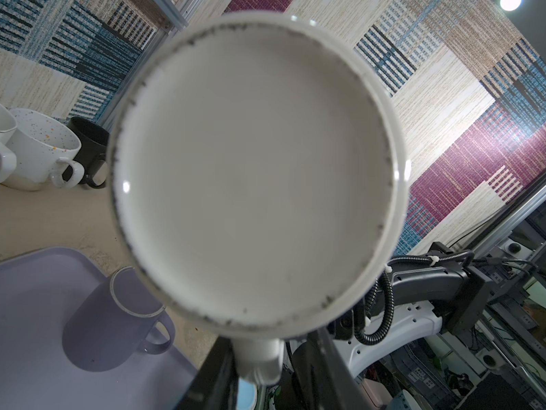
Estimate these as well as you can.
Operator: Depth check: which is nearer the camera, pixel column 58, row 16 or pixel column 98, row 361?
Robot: Pixel column 98, row 361.
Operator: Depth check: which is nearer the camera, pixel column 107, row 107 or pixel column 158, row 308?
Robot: Pixel column 158, row 308.
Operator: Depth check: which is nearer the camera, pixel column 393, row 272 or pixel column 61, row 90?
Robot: Pixel column 393, row 272.
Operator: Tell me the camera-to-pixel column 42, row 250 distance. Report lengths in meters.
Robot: Roughly 0.324 m.
